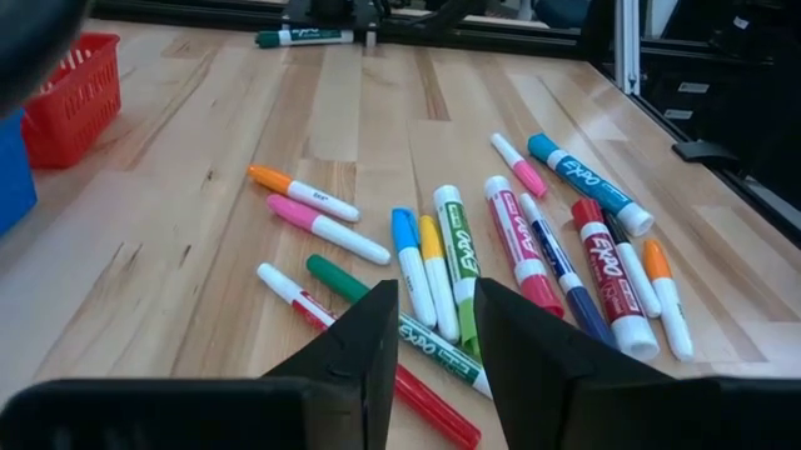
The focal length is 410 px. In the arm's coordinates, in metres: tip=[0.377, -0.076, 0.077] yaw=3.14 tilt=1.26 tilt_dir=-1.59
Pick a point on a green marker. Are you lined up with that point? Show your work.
Green marker: pixel (457, 244)
Going straight down, the gripper lands at: (416, 445)
Gap right in the picture ≈ 0.024 m
Gap up in the picture ≈ 0.102 m
Picture right, in the arm's axes = (cos(yaw), sin(yaw)) = (cos(3.14), sin(3.14)) = (-1.000, 0.002)
Picture up, in the arm's axes = (-sin(yaw), cos(yaw)) = (-0.002, -1.000)
Move = gap right · picture right + gap up · picture up = 0.024 · (-1.000, 0.002) + 0.102 · (-0.002, -1.000) = (-0.024, -0.102) m
New position = tip + move = (0.377, -0.076) + (-0.024, -0.102) = (0.353, -0.178) m
Distance to move = √((-0.024)² + (-0.102)²) = 0.105 m
Lined up (within 0.02 m)? 0.105 ≥ 0.02, so no
